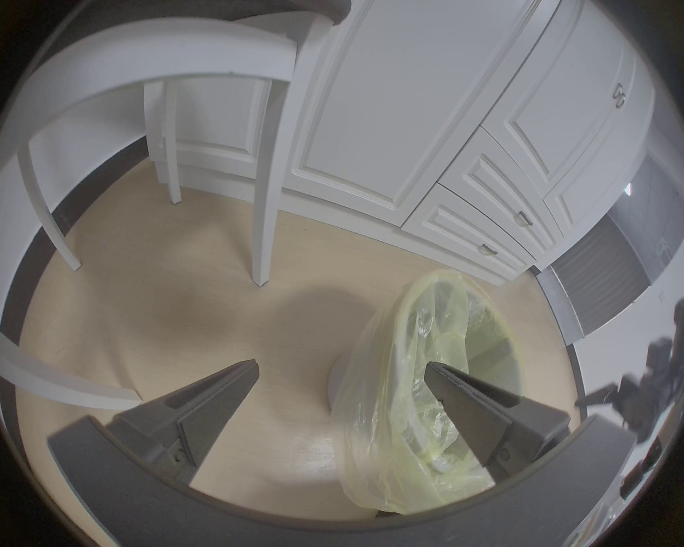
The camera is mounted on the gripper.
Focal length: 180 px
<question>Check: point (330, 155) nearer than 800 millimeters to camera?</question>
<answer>yes</answer>
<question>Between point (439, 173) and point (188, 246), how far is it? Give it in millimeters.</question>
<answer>636 millimeters</answer>
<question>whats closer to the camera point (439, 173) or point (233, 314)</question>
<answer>point (233, 314)</answer>
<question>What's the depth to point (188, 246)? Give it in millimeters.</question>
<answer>348 millimeters</answer>
